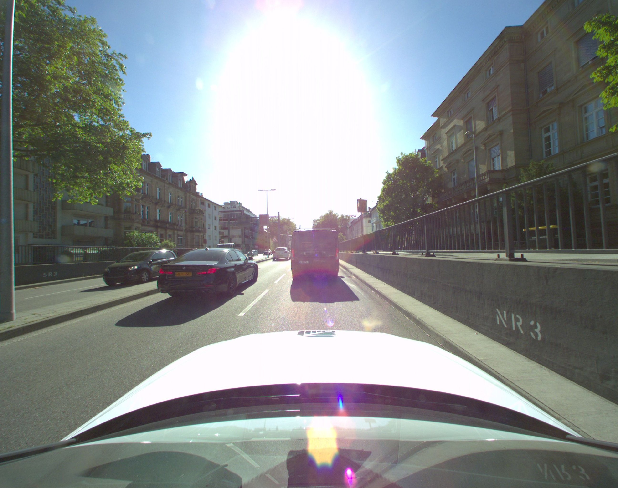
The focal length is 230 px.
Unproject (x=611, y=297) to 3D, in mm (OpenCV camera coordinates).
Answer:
(2436, 444, 1892)

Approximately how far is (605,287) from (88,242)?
39738 millimetres

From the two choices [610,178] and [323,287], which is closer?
[610,178]

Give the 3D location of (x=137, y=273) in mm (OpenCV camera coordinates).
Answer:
(-8104, 1421, 10636)

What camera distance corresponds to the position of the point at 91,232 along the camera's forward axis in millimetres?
26953

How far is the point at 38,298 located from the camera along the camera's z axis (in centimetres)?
805

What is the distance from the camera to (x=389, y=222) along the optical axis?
36124 mm

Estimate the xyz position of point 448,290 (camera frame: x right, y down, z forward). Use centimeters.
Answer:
(247, 85, 421)

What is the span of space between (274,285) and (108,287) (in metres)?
7.28

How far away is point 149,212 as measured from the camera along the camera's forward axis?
38689mm

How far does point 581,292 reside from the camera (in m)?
2.10

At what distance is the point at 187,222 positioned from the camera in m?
49.4

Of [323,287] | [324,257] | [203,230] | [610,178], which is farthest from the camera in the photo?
[203,230]

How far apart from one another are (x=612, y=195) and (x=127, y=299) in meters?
9.14

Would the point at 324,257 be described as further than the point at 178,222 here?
No

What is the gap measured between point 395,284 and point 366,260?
3.94 m

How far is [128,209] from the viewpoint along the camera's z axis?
3453 cm

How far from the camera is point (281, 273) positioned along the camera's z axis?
499 inches

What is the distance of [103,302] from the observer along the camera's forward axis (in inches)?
227

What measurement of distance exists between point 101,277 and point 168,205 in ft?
110

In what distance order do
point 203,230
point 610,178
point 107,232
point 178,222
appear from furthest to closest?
point 203,230
point 178,222
point 107,232
point 610,178

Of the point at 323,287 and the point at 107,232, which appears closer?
the point at 323,287

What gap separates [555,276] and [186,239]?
181 feet
